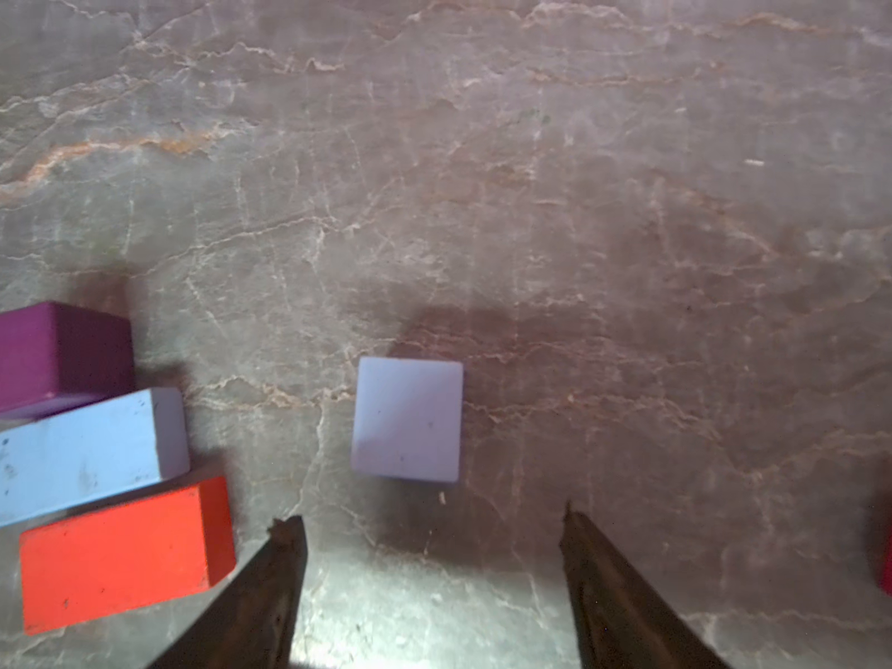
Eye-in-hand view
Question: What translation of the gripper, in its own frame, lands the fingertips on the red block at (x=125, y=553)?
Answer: left 96mm; down 23mm; forward 12mm

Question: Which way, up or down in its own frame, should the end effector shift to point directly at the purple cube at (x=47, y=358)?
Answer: up

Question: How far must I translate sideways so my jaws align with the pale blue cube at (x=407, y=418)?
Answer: left 7mm

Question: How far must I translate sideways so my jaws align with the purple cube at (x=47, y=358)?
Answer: left 117mm

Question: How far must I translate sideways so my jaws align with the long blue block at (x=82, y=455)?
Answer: left 114mm

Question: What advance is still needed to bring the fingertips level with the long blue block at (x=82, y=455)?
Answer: 28mm

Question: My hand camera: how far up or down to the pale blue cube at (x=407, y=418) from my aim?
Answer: up 21mm

